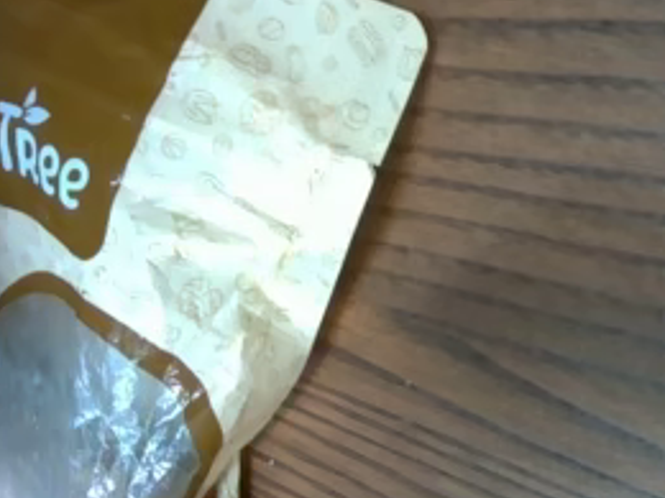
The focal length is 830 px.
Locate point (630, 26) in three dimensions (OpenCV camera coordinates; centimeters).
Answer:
(4.9, -3.6, 13.1)

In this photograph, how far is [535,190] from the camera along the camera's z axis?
14.7 centimetres

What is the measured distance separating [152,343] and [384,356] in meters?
0.05

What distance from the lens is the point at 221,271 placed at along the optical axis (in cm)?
16.4

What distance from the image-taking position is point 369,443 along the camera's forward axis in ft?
0.60

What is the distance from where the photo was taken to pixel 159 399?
0.575 feet

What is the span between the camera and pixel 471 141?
153 mm

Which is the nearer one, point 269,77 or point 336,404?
point 269,77

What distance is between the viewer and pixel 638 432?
0.14 m

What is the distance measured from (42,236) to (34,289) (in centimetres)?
1.4

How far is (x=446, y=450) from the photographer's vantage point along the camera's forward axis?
0.17 m

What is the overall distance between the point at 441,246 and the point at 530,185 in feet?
0.08

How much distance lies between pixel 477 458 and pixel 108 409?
0.08m

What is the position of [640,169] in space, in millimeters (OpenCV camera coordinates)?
(52, -14, 134)

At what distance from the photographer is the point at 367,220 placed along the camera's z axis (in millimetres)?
170

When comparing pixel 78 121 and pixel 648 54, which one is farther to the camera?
pixel 78 121

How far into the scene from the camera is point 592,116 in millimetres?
137

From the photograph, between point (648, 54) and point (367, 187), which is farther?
point (367, 187)

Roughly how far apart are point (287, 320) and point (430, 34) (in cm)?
6.2

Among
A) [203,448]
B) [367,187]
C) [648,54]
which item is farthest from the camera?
[203,448]

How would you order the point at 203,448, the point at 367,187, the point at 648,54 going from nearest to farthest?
the point at 648,54
the point at 367,187
the point at 203,448

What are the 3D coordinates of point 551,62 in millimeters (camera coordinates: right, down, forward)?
(38, -32, 140)
